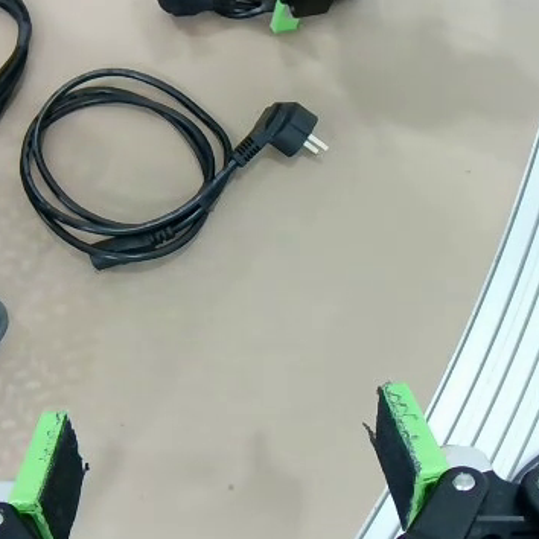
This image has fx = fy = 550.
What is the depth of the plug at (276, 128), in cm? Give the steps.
Actual span: about 3.5 cm
Opposite edges: (273, 105), (280, 152)
Span in the image = sqrt((280 - 273)^2 + (152 - 105)^2) = 48 px
Depth = focal length * actual span / span in the image = 550 * 3.5 / 48 = 40.1 cm
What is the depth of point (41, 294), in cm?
39.1
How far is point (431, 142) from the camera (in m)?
0.418
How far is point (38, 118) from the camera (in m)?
0.408
